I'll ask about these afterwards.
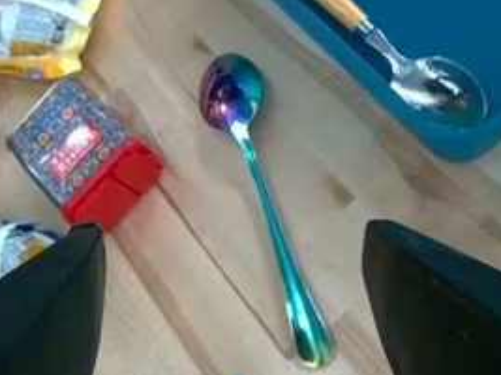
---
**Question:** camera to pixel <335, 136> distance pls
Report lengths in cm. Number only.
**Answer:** 37.0

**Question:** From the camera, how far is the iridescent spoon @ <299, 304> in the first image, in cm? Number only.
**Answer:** 33.5

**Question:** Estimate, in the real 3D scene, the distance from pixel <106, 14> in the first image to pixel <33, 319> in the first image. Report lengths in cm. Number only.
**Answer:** 42.1

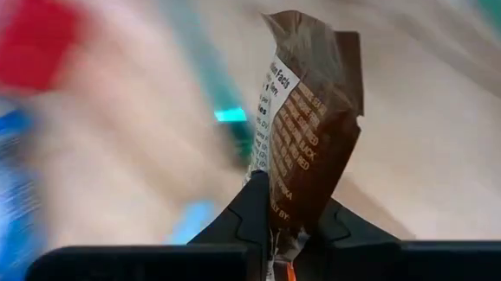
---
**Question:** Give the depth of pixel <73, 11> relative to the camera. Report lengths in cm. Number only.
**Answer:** 17.8

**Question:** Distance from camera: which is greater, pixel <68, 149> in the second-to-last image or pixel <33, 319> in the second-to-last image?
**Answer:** pixel <68, 149> in the second-to-last image

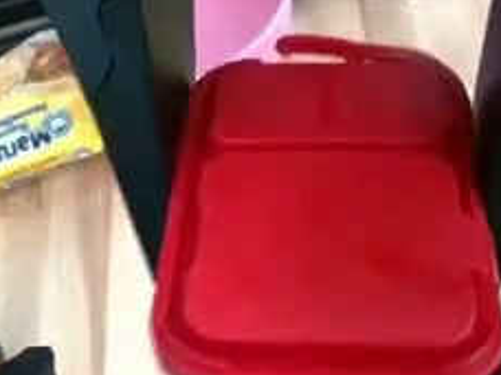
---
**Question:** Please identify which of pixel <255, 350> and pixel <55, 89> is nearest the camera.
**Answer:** pixel <255, 350>

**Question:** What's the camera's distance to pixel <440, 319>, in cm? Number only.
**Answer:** 8.9

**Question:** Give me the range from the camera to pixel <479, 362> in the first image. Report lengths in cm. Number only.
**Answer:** 8.4

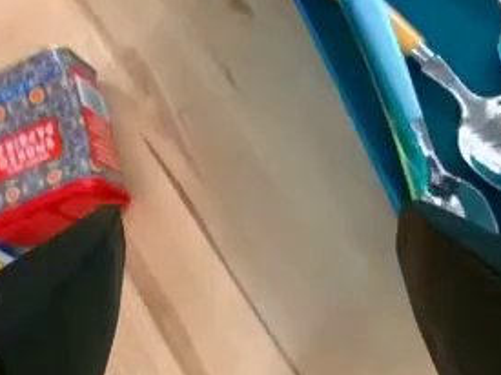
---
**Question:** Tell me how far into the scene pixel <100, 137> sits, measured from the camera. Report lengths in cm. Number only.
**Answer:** 29.2

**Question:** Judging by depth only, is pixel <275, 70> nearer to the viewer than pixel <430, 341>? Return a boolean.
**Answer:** False

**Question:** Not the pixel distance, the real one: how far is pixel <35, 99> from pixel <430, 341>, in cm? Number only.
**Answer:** 23.2

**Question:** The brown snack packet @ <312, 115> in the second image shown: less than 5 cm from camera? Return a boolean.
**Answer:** False

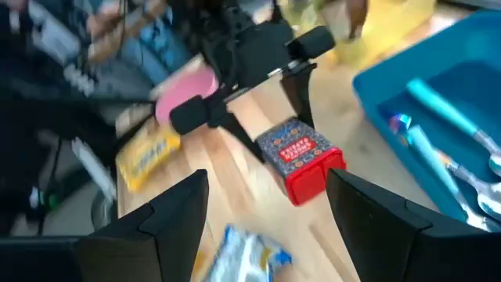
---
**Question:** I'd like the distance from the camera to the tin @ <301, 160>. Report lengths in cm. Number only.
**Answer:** 25.6

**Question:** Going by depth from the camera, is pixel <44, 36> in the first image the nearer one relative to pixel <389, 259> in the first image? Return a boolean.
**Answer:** False

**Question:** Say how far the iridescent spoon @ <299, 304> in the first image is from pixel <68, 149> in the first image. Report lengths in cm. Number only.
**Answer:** 16.7

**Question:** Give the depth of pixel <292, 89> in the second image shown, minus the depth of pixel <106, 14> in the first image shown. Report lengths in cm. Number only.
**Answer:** -37.1

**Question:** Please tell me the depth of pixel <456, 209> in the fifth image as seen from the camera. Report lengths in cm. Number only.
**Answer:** 25.5

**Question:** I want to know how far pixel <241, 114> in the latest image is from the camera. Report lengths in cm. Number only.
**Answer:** 52.4

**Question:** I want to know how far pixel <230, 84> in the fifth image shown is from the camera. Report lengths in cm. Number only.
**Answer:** 25.6

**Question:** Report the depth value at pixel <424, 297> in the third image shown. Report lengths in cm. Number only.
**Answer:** 9.1

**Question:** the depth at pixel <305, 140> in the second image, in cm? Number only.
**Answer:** 7.2

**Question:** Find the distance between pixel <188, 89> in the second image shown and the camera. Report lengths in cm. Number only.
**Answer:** 17.9

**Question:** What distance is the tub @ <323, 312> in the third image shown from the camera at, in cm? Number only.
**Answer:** 9.1

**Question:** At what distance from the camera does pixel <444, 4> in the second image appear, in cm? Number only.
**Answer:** 14.6

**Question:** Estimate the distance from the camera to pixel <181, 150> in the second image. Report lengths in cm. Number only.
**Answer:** 18.2

